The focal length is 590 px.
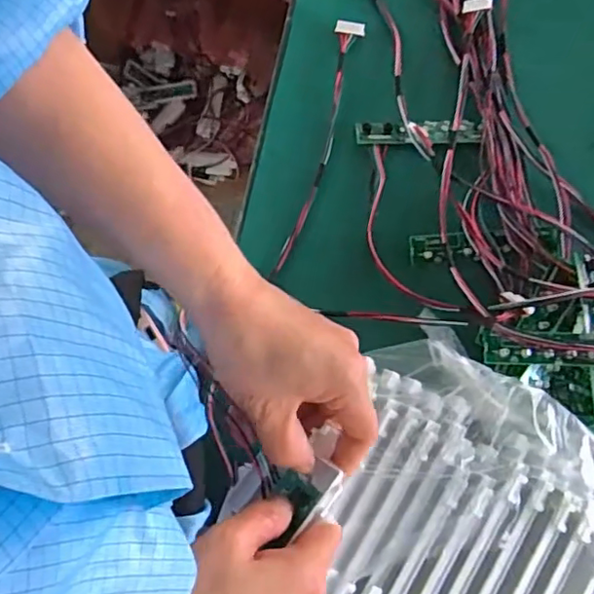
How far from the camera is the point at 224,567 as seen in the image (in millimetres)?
260

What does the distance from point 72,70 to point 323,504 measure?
9.78 inches

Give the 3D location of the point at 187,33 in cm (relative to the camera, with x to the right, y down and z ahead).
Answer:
(-23.9, -57.5, 129.9)

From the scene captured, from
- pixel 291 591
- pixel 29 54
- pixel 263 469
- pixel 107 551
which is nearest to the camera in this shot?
pixel 107 551

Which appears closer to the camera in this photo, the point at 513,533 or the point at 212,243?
the point at 212,243

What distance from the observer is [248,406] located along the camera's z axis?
294mm

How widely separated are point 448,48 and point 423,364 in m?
0.29

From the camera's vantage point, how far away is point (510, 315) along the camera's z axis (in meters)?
0.42

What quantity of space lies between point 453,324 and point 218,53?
108.3 centimetres

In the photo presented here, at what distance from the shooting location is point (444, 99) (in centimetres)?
50.9

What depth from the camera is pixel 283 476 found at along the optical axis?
1.095 feet

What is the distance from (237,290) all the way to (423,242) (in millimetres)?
230

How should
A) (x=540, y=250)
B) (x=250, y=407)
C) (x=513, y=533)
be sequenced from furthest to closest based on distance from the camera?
(x=540, y=250)
(x=513, y=533)
(x=250, y=407)

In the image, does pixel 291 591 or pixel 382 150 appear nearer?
pixel 291 591

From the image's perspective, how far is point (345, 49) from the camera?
1.686 ft

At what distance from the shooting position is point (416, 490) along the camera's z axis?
0.38 metres

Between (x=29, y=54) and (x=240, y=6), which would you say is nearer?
(x=29, y=54)

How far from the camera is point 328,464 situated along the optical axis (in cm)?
32.4

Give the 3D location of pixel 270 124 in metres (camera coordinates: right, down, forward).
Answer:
(-0.023, -0.147, 0.505)

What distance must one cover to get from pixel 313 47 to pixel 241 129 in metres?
0.78

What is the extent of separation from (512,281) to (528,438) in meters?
0.11

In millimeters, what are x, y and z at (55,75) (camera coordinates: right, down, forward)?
(-107, -98, 262)

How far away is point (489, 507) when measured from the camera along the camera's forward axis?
385mm
